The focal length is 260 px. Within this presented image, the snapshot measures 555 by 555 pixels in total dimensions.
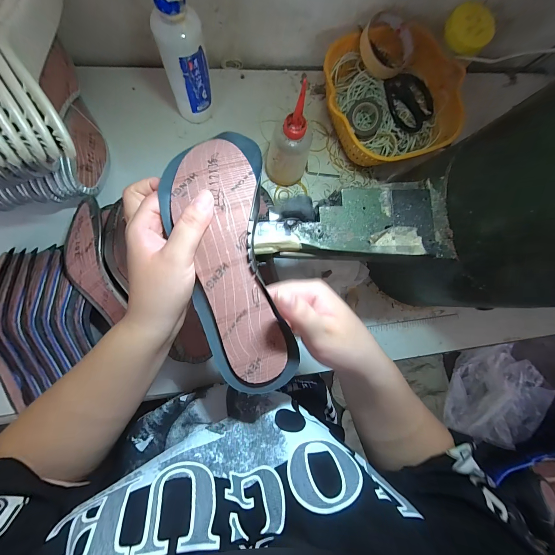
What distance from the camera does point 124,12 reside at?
35.5cm

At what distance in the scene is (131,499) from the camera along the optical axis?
181 millimetres

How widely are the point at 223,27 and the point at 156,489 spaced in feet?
1.799

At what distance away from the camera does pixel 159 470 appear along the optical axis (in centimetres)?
20.4

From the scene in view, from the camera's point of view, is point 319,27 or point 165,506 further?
point 319,27

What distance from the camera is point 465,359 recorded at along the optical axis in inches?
47.84

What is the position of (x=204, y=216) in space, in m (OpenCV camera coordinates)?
(-0.059, -0.050, 0.214)

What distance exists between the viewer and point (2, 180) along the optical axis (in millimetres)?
296

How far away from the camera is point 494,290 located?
267mm

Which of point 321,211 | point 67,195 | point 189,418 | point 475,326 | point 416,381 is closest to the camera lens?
point 321,211

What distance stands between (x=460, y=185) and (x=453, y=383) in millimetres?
1264

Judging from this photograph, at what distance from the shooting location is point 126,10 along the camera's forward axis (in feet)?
1.161

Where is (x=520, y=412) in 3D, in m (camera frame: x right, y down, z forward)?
(1.081, 0.603, 1.178)

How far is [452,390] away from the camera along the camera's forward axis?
1208mm

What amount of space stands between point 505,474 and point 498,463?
0.045m

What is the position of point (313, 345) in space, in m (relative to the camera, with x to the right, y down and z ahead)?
(0.029, 0.055, 0.214)

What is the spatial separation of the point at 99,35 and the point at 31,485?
0.547 metres

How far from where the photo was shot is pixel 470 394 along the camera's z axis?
1.199 meters

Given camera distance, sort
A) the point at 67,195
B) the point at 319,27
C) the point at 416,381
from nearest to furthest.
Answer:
1. the point at 67,195
2. the point at 319,27
3. the point at 416,381

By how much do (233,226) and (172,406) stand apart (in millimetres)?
238

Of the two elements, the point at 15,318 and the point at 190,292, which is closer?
the point at 190,292

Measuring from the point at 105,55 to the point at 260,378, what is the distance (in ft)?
1.721
